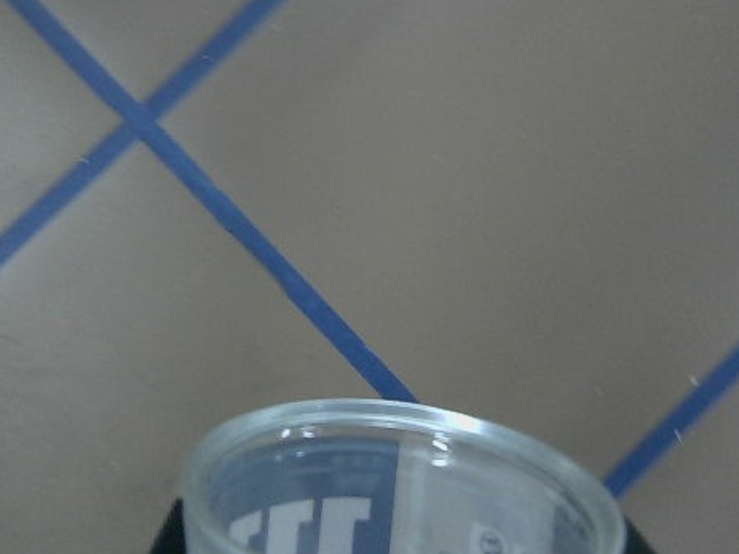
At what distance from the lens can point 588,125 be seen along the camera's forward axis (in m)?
0.309

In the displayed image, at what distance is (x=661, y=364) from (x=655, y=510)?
59mm

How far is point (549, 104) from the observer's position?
0.308 m

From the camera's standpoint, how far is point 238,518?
0.678 ft

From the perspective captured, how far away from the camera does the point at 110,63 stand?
0.967 feet

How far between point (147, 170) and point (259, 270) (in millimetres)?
61

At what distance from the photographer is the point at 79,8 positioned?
294mm

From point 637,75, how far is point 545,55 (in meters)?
0.039

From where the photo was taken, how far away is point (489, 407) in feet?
1.003

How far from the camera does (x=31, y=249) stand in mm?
292

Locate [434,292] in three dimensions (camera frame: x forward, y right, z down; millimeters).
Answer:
(304, 26, 6)

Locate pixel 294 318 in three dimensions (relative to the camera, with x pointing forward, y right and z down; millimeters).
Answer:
(300, -31, 17)

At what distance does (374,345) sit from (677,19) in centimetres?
18.5

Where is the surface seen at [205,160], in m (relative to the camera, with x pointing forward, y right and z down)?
(0.297, -0.067, -0.047)

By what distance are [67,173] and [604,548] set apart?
0.246m

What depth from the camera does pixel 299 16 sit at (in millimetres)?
300

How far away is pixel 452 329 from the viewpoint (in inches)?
12.00

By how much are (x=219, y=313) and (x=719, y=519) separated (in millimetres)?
220
